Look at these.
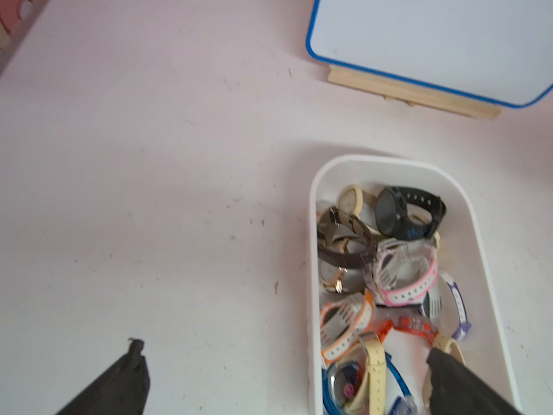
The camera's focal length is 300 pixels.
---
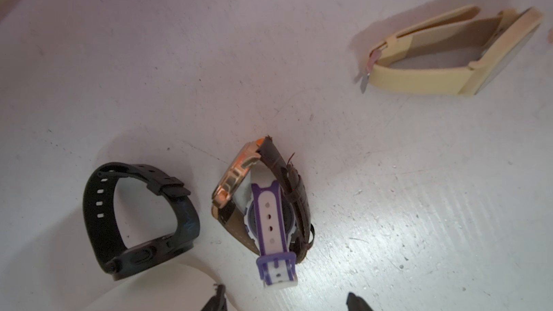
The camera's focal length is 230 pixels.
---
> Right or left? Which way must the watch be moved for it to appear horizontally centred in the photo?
Right
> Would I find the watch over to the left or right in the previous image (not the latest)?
Right
